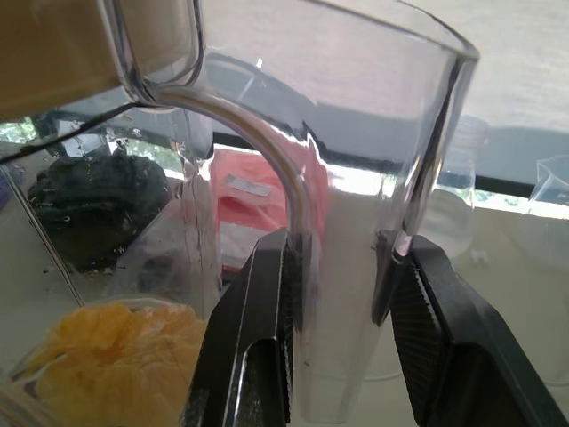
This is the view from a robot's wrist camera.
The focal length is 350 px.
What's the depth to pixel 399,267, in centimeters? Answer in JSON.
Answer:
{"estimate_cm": 7.7}
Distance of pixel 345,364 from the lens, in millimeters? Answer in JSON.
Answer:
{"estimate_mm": 95}
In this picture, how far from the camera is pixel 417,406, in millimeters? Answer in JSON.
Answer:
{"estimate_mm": 70}
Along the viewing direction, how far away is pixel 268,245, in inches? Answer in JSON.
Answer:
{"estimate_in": 3.1}
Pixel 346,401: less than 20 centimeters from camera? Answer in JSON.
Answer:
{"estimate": true}
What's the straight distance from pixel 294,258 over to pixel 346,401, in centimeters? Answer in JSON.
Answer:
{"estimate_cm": 6.0}
